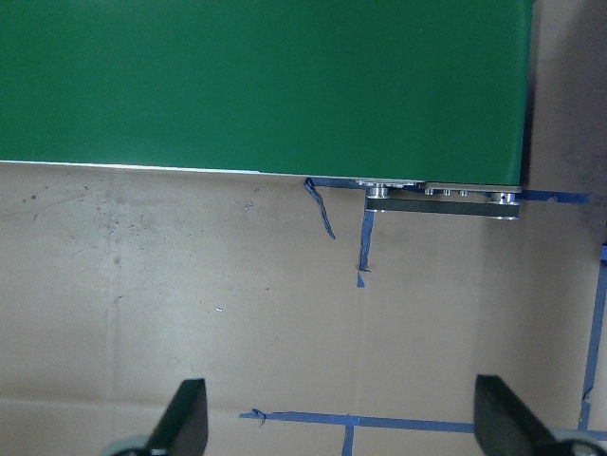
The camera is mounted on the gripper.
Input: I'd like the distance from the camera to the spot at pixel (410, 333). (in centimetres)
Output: Depth: 43.9 cm.
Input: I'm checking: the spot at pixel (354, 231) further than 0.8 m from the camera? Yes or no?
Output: No
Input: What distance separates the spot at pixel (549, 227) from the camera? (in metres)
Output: 0.428 m, roughly.
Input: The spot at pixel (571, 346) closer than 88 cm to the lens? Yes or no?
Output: Yes
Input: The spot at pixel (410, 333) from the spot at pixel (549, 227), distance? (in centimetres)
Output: It's about 17.1 cm.
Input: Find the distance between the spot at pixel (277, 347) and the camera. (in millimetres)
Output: Looks like 441 mm.
